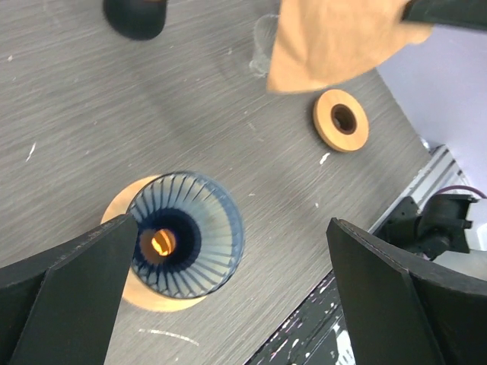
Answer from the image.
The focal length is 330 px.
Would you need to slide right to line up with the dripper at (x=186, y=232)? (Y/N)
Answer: N.
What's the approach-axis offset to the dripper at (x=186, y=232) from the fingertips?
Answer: 8.2 centimeters.
